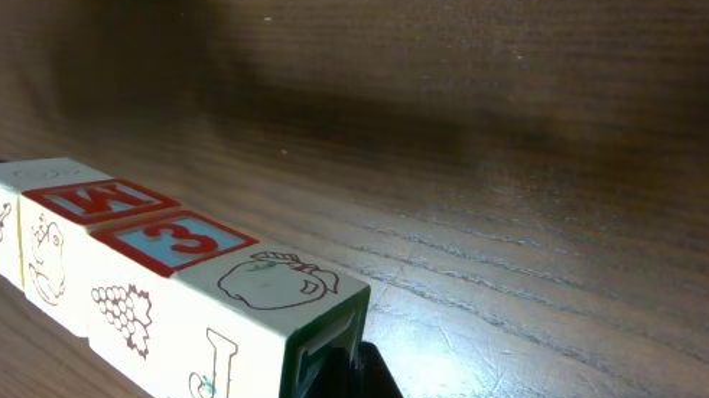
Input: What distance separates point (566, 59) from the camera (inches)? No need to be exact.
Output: Around 6 inches.
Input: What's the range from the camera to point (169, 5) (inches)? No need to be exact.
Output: Around 9 inches.
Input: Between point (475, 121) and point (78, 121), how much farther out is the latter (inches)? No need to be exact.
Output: Around 3 inches.
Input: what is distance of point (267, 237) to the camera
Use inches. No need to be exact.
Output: Around 8 inches.
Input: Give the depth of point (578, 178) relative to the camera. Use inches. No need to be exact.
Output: Around 6 inches.
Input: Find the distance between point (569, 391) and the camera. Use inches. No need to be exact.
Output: Around 6 inches.
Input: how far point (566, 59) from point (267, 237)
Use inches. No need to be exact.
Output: Around 5 inches.
